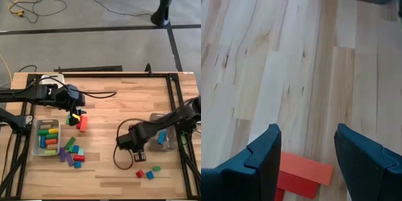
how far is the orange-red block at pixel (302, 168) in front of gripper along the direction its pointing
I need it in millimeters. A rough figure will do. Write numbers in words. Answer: One hundred thirty-four millimetres.
